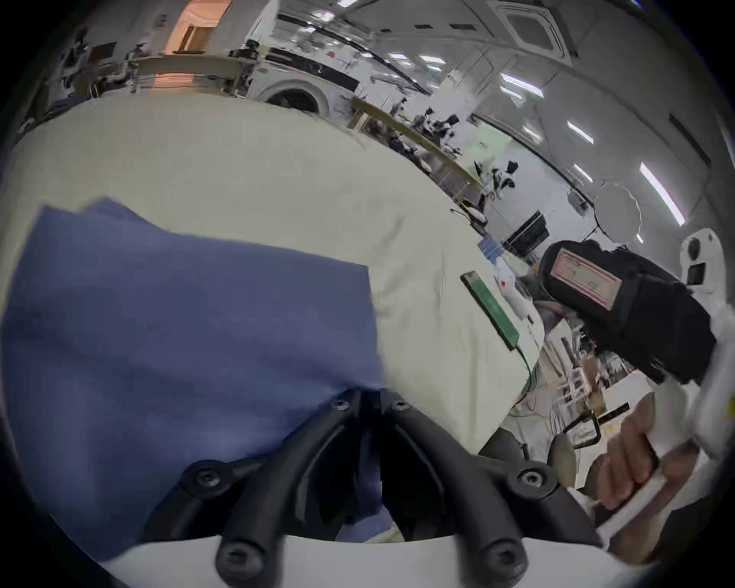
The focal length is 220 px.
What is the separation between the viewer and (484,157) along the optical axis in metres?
3.72

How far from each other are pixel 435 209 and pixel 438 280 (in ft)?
1.13

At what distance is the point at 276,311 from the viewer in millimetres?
120

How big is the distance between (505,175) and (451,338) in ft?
13.68

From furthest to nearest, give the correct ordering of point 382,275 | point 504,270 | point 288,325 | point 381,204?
point 504,270 → point 381,204 → point 382,275 → point 288,325

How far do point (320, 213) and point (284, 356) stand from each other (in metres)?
0.19

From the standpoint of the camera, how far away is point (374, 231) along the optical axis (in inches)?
11.10

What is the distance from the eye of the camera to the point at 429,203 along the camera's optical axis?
564 mm

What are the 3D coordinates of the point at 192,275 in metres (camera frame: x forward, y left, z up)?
(0.101, 0.103, 0.011)

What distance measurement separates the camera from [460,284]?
0.34 meters

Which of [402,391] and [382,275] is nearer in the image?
[402,391]

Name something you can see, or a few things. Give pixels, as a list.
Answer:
- shirt [178,338]

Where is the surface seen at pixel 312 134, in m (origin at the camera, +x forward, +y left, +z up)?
(0.448, 0.142, 0.410)

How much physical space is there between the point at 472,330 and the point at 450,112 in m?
7.11

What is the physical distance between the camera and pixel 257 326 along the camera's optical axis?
4.28 inches

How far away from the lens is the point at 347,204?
0.949 feet

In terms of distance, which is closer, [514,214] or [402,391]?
[402,391]

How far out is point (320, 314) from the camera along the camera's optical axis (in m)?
0.13
